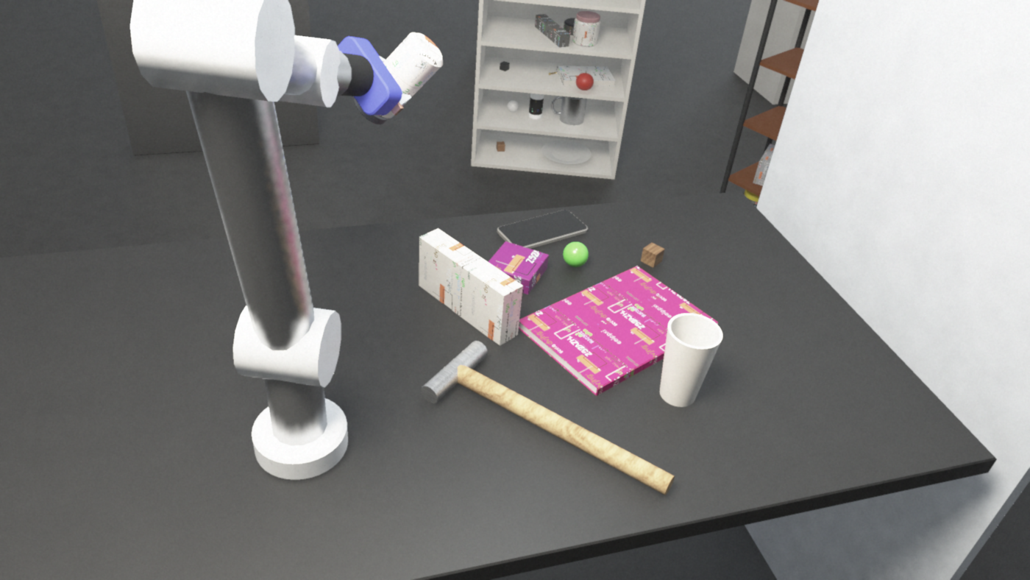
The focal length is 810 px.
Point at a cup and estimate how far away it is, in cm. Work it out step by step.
Location: (687, 358)
Edge pixels: (664, 400), (702, 316)
Size in pixels = √((702 - 664)² + (400 - 316)²) = 92 px
True size ≈ 12.0 cm
Distance = focal length × true size / size in pixels = 810 × 12.0 / 92 = 105.7 cm
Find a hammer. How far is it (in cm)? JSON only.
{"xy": [540, 416], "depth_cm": 99.3}
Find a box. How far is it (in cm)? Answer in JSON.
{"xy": [520, 264], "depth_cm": 123.5}
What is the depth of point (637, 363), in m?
1.097
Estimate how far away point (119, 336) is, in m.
1.080
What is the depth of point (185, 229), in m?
2.482
